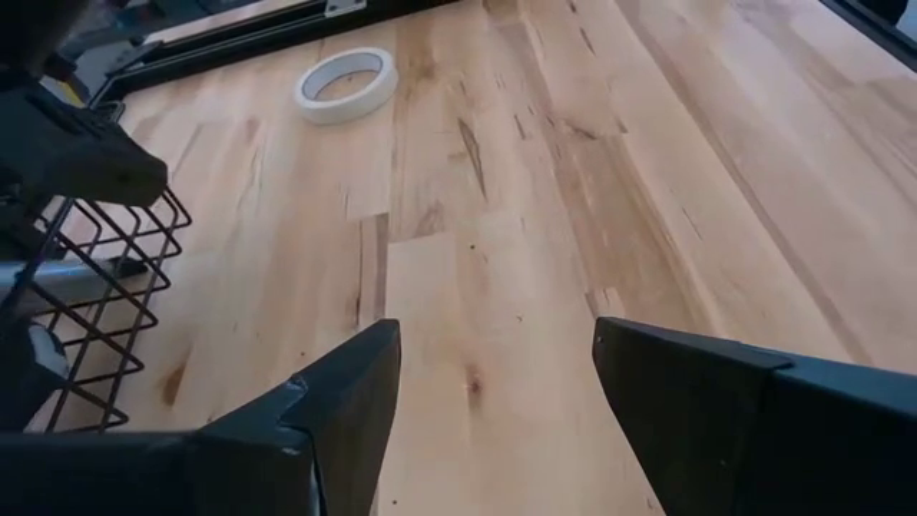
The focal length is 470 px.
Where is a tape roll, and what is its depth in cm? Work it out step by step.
Location: (361, 59)
Endpoints: (296, 103), (395, 70)
Size in the image = √((395 − 296)² + (103 − 70)²) = 104 px
Actual size ≈ 9.8 cm
Distance = focal length × actual size ÷ size in the image = 470 × 9.8 ÷ 104 = 44.3 cm
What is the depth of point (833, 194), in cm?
26.3
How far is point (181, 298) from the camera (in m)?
0.331
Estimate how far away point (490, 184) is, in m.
0.332
